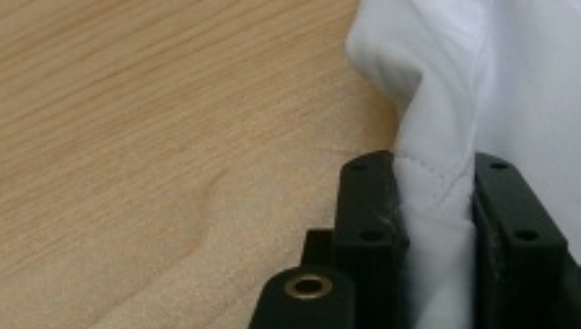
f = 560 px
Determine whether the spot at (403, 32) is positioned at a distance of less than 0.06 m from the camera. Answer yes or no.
No
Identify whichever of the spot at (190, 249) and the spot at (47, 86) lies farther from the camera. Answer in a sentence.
That would be the spot at (47, 86).
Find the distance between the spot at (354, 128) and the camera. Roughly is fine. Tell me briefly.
About 0.12 m from the camera.
